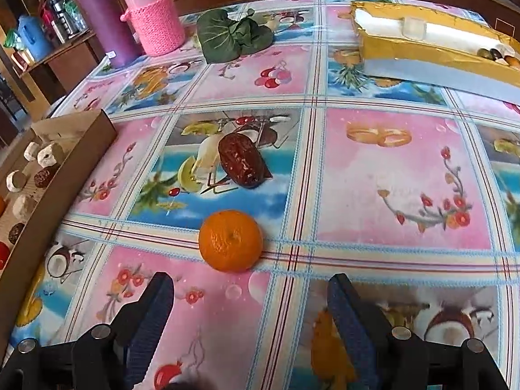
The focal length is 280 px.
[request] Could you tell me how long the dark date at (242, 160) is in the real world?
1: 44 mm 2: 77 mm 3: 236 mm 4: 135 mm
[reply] 1
